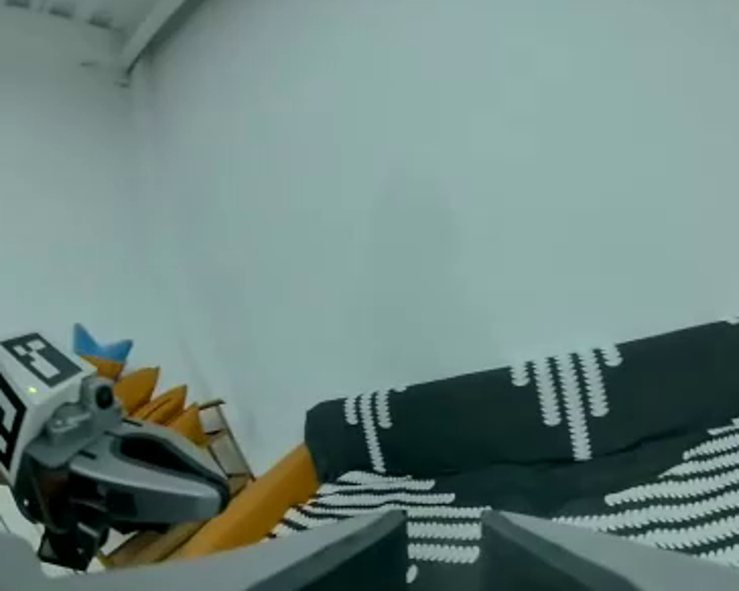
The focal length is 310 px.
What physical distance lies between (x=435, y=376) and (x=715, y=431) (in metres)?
0.855

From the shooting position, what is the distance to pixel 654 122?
59.0 centimetres

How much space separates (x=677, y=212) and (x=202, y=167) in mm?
1763

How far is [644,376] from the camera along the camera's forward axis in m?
0.579

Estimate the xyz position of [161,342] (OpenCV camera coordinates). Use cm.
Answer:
(-98.3, 17.7, 136.0)

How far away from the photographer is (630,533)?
326 millimetres

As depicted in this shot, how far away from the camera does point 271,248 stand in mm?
1198

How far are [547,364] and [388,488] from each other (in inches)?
24.84

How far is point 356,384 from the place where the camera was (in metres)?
1.076

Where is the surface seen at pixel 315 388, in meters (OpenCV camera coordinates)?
(-0.216, 0.352, 1.161)

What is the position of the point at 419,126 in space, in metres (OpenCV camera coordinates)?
(0.131, -0.516, 0.904)

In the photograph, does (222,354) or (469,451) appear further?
(222,354)

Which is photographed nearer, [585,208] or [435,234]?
[585,208]

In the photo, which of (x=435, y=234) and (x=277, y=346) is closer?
(x=435, y=234)

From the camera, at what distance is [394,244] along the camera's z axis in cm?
96.8

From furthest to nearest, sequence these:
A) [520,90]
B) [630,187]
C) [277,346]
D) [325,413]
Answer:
[277,346] → [325,413] → [520,90] → [630,187]

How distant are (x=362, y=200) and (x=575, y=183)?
635mm

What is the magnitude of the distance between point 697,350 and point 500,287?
1.944 ft

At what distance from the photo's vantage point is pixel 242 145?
4.036 feet

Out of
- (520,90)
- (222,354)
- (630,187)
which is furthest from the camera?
(222,354)

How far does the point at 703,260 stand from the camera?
54.7 cm

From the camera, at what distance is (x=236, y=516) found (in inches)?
28.56

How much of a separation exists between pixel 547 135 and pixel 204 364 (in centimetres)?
168.1
